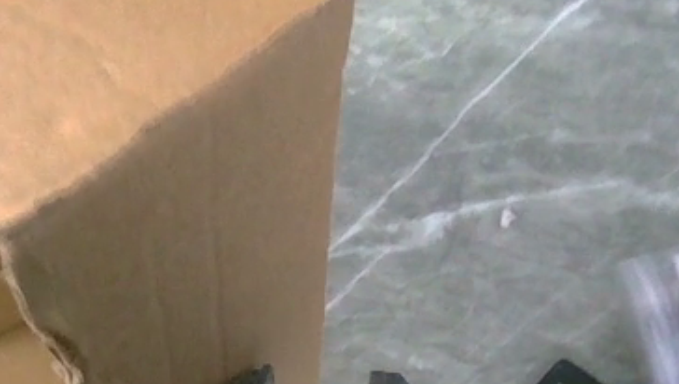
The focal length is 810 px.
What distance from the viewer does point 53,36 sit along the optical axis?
0.104m

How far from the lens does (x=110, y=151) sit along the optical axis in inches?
3.55

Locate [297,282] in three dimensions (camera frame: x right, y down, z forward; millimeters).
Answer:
(-7, 16, 141)

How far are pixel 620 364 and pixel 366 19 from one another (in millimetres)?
214

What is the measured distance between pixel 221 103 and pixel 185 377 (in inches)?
1.80

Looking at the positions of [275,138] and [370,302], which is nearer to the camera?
[275,138]

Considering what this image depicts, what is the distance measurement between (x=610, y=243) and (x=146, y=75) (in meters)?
0.261

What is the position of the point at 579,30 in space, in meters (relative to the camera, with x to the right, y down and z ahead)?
(0.109, -0.072, 0.376)

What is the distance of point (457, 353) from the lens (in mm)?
320

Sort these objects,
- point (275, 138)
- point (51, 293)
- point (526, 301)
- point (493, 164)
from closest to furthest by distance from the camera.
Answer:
1. point (51, 293)
2. point (275, 138)
3. point (526, 301)
4. point (493, 164)

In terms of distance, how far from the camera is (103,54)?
0.101 metres

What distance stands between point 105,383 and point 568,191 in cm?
26.6

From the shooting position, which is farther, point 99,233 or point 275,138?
point 275,138

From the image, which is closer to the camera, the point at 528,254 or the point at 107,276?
the point at 107,276

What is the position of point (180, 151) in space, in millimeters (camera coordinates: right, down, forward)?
(-19, -5, 99)

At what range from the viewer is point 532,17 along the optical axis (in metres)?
0.387

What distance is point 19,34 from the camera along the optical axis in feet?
0.341

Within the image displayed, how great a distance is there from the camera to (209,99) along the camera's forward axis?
0.099m

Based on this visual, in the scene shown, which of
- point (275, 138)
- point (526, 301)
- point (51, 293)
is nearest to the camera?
point (51, 293)

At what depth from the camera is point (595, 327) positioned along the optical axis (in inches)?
12.09

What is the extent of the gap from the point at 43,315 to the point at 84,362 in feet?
0.041

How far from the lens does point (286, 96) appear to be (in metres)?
0.112

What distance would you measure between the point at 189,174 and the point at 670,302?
0.637ft
